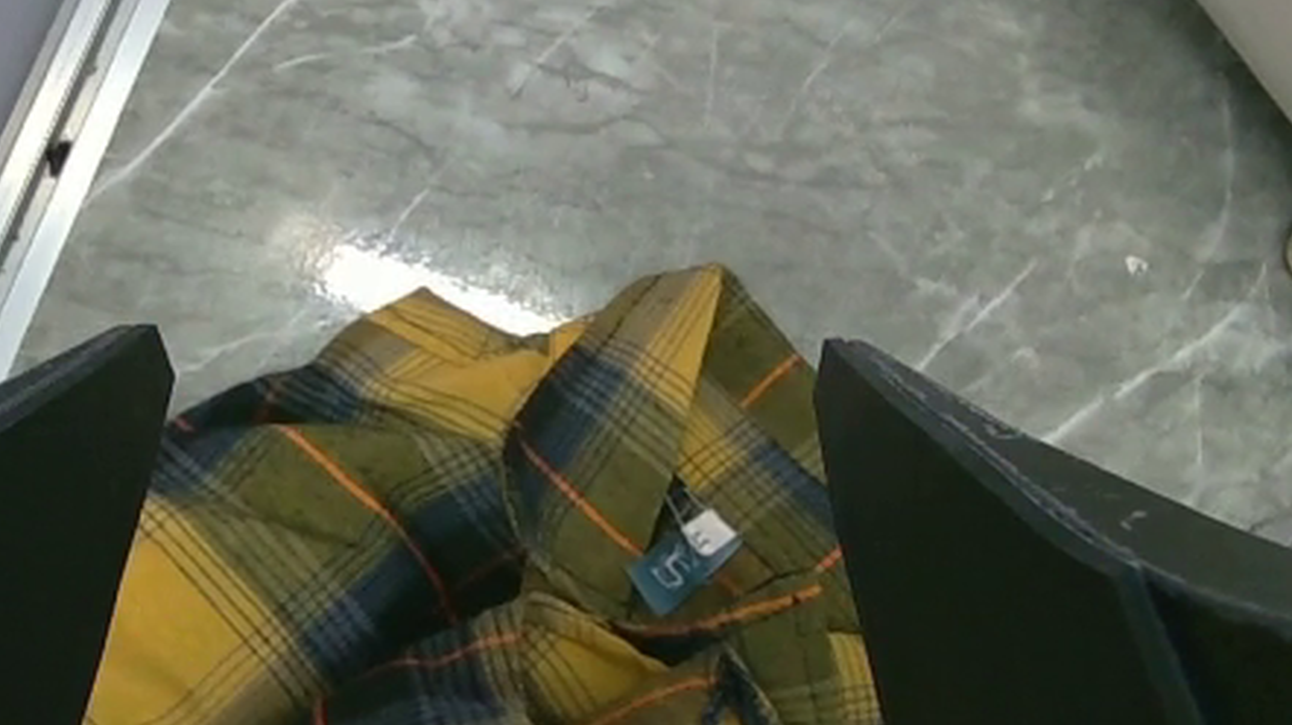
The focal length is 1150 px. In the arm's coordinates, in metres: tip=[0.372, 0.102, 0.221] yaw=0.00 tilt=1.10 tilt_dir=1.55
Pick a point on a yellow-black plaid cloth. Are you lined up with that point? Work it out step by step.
Yellow-black plaid cloth: at (393, 685)
Going straight down, the gripper lands at: (484, 422)
Error right in the picture ≈ -0.019 m
Error up in the picture ≈ -0.060 m
Picture right, in the arm's axes = (cos(yaw), sin(yaw)) = (cos(0.00), sin(0.00)) = (1.000, 0.000)
Picture up, in the arm's axes = (-sin(yaw), cos(yaw)) = (0.000, 1.000)
Move = error right × picture right + error up × picture up = -0.019 × (1.000, 0.000) + (-0.060) × (0.000, 1.000) = (-0.019, -0.060) m
New position = tip + move = (0.372, 0.102) + (-0.019, -0.060) = (0.353, 0.042) m
Distance to move = √((-0.019)² + (-0.060)²) = 0.063 m
Lined up (within 0.02 m)? 0.063 ≥ 0.02, so no
